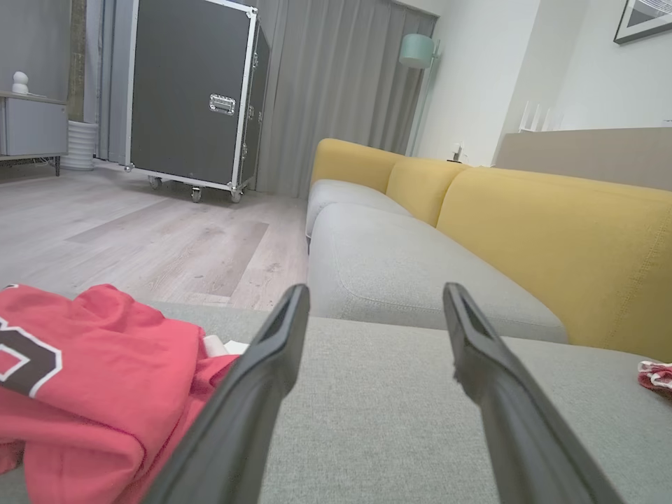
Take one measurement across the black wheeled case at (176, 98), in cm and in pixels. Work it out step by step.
Physical span ≈ 72.4 cm
Endpoints: (131, 96), (249, 103)
Span in the image = √((249 − 131)² + (103 − 96)²) = 118 px
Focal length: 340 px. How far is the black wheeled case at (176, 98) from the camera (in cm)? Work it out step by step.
Depth = focal length × physical span ÷ span in the image = 340 × 72.4 ÷ 118 = 208.6 cm
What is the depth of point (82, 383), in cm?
18.2
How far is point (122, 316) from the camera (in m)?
0.275
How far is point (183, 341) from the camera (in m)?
0.273
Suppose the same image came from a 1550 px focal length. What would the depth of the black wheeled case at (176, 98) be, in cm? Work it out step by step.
Depth = focal length × physical span ÷ span in the image = 1550 × 72.4 ÷ 118 = 951.0 cm
